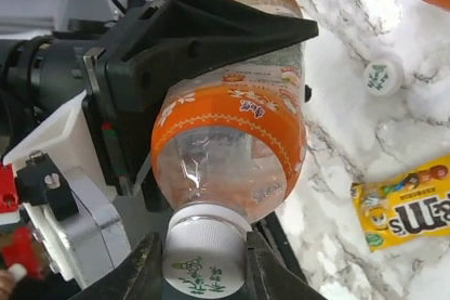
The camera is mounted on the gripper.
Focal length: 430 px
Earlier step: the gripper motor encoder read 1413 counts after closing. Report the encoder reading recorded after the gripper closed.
The encoder read 1413 counts.
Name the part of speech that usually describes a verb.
adverb
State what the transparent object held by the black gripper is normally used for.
holding drinks
Can I get the width of the loose white cap at <382, 74>? Reply in plain English.
Looks like 30 millimeters.
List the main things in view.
bottle, two white caps, yellow M&M's packet, robot grippers, marble-patterned surface
Which of the orange label at <229, 108> or the loose white cap at <382, 74> is the shorter distance from the camera? Reply in plain English.
The orange label is closer.
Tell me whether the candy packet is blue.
No, the candy packet is yellow.
